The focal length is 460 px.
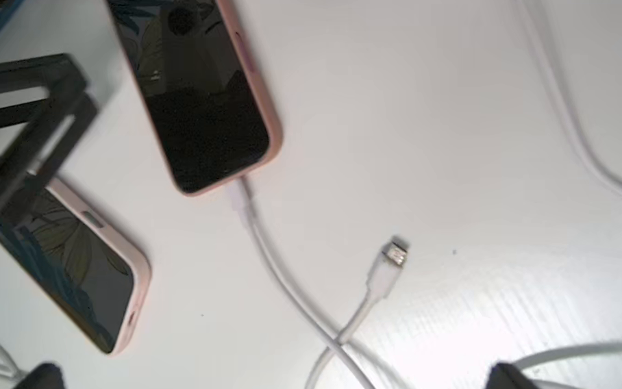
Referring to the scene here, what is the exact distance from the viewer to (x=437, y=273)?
219mm

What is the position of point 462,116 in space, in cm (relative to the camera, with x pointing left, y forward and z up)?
(-6.3, 19.9, 3.2)

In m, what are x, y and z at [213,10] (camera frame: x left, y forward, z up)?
(0.051, 0.229, 0.091)

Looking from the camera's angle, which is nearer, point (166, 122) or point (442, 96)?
point (442, 96)

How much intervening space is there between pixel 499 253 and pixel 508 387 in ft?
0.389

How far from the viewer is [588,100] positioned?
18.0cm

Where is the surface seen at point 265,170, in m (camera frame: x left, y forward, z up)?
(0.025, 0.246, 0.013)

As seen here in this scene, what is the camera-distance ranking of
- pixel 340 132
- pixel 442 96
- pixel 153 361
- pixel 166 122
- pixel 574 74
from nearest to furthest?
pixel 574 74 < pixel 442 96 < pixel 340 132 < pixel 166 122 < pixel 153 361

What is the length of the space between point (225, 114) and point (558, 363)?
0.180 meters

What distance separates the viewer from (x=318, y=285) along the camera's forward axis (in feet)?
0.809

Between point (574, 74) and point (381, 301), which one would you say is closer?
point (574, 74)

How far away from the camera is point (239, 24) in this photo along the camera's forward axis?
0.233m

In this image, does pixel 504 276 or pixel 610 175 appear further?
pixel 504 276

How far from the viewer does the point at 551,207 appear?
7.63 inches

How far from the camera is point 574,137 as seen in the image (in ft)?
0.601

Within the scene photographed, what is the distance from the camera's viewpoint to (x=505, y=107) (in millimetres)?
192

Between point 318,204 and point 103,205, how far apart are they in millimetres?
158

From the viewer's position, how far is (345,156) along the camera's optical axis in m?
0.225

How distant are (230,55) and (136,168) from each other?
10.3 cm

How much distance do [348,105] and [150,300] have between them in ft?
0.589

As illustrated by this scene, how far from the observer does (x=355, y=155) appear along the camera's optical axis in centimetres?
22.3

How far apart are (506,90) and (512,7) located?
0.030m

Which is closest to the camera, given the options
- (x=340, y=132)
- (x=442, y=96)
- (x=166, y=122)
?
(x=442, y=96)
